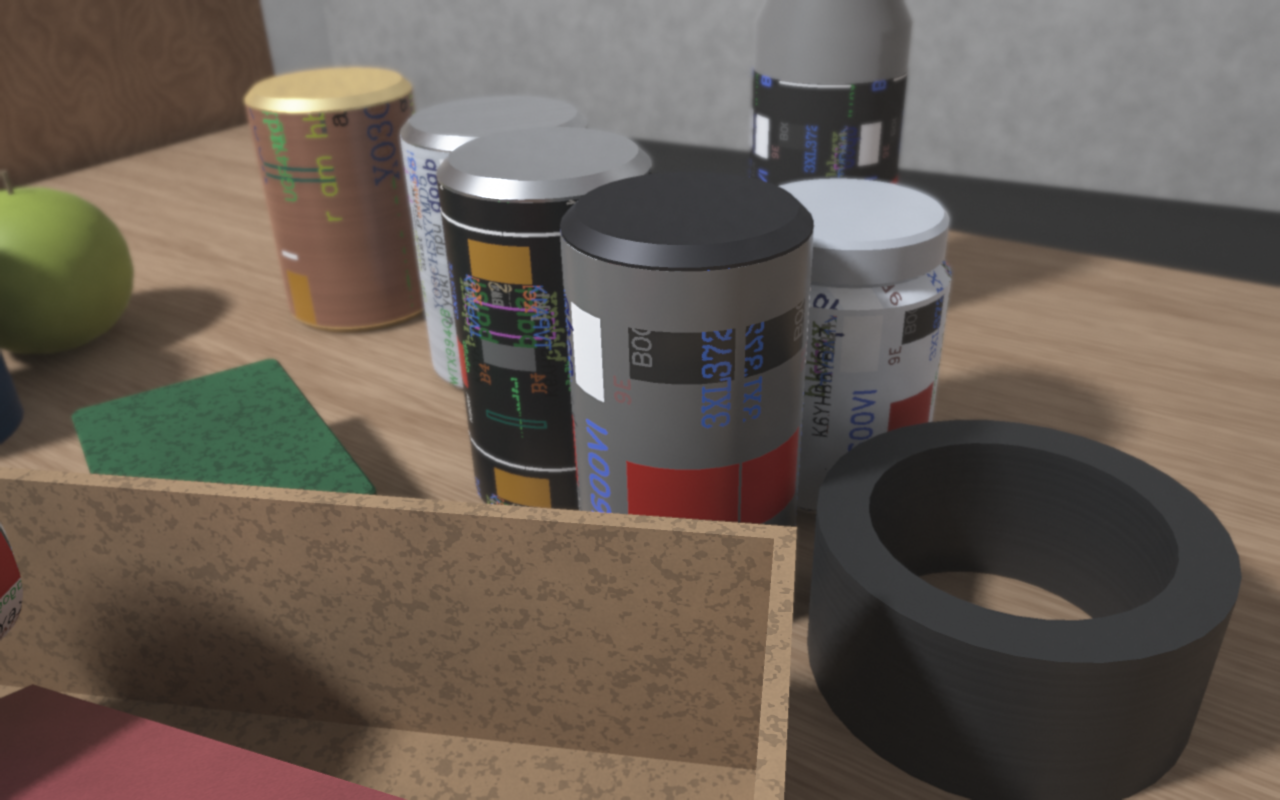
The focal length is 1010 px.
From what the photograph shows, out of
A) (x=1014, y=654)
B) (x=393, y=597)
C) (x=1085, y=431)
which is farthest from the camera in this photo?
(x=1085, y=431)

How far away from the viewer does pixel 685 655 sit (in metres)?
0.237

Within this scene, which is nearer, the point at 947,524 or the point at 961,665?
the point at 961,665

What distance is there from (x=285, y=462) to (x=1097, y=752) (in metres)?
0.243

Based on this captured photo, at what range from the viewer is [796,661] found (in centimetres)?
28.8

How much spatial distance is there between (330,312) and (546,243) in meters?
0.222

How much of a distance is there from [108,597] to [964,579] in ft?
0.803

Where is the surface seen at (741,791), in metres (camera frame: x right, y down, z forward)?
(0.025, 0.095, 0.247)

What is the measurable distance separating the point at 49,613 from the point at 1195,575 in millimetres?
289

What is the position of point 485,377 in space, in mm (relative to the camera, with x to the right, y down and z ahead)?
(-49, -7, 319)

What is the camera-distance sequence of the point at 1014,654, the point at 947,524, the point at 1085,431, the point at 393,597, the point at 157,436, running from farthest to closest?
the point at 1085,431, the point at 157,436, the point at 947,524, the point at 393,597, the point at 1014,654

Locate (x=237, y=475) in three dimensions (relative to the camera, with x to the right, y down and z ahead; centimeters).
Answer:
(-12.5, 2.3, 31.5)

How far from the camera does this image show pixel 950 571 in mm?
321

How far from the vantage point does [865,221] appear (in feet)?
1.025

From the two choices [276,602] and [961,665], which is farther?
[276,602]

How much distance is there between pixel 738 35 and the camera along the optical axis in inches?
125.70

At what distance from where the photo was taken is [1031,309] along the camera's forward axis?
1.603ft

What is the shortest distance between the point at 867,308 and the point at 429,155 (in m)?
0.176

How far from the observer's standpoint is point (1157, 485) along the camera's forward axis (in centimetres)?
27.6

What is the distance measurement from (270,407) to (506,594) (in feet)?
0.515

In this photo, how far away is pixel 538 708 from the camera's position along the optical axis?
0.254 m

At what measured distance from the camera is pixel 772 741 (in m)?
0.169

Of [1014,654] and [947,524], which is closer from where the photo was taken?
[1014,654]
